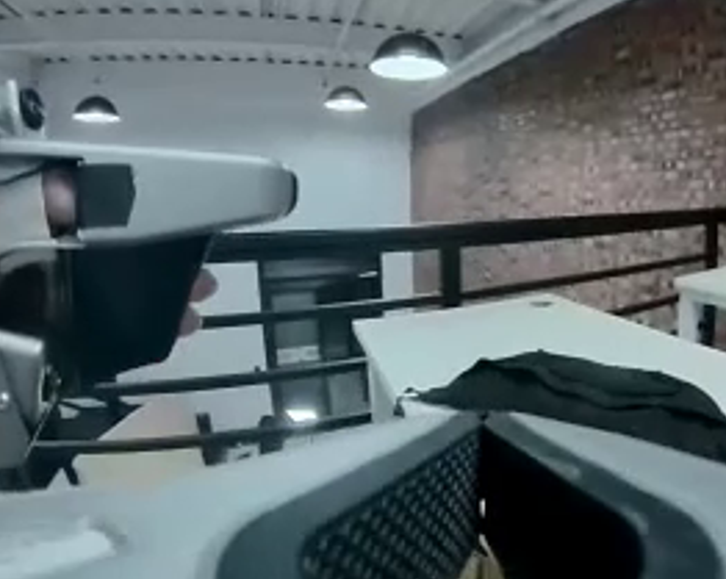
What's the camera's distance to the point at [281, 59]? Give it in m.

Approx. 5.473 metres.

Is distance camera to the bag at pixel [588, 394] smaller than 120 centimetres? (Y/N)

Y.

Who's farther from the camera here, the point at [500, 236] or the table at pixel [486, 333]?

The point at [500, 236].

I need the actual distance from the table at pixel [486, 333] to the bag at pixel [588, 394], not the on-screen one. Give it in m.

Approx. 0.449 metres.

